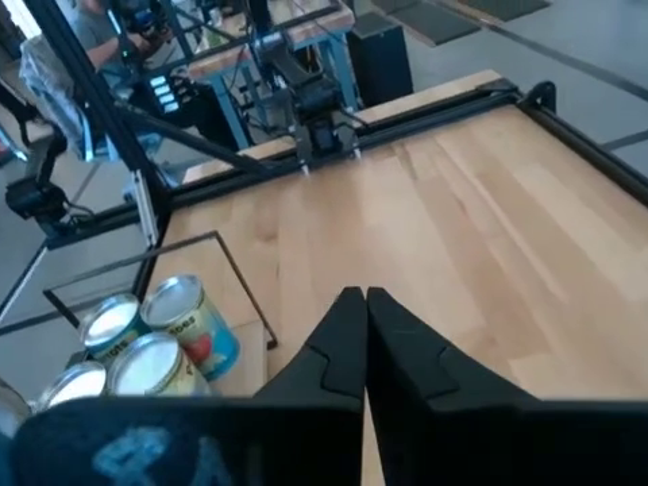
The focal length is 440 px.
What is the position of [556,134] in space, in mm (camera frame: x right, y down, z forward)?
(376, -176, 710)

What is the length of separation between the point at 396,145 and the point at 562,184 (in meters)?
0.319

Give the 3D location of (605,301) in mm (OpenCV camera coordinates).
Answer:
(295, 61, 460)

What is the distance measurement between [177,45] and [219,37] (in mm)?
235

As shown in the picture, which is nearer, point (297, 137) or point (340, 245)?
point (340, 245)

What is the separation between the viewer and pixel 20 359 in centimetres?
194.8

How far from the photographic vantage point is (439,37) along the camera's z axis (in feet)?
12.395

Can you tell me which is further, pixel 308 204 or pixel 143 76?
pixel 143 76

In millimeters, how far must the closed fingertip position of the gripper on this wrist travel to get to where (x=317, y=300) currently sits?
480

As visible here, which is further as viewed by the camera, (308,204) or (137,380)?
(308,204)

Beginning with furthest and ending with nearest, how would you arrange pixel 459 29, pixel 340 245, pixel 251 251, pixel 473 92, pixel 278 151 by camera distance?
1. pixel 459 29
2. pixel 278 151
3. pixel 473 92
4. pixel 251 251
5. pixel 340 245

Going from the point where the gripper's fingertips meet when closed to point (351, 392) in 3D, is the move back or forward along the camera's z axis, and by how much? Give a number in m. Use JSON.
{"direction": "back", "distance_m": 0.048}

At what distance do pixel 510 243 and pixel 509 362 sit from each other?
0.180 meters

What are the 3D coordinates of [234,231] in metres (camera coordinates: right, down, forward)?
(-0.160, -0.020, 0.780)

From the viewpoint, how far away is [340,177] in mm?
815

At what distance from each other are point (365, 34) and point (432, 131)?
1890 millimetres

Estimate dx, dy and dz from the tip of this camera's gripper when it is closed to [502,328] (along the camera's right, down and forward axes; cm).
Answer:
(18.2, 7.3, 36.1)

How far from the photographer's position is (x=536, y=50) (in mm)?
3122

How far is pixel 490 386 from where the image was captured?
0.063 meters

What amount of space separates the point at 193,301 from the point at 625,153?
222.1 centimetres

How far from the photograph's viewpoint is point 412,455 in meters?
0.069

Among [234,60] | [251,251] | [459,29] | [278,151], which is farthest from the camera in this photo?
[459,29]

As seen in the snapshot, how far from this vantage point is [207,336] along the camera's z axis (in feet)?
1.453

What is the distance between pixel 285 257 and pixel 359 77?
7.282ft

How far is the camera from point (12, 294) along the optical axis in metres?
2.408

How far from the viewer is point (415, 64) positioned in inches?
140.90

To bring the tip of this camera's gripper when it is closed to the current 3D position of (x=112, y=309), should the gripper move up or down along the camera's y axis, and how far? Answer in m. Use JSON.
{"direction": "down", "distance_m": 0.051}
